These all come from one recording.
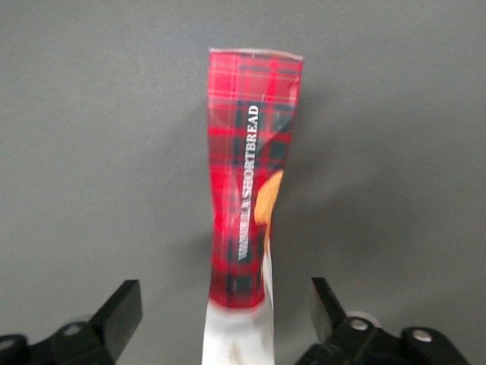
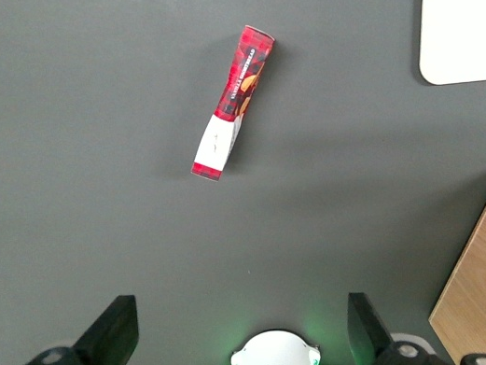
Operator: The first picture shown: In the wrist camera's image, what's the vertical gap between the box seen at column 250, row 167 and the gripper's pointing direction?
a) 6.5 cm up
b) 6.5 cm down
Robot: a) 6.5 cm up
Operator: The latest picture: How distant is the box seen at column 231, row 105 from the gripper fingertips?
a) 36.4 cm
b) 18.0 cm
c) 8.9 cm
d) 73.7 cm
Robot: a) 36.4 cm
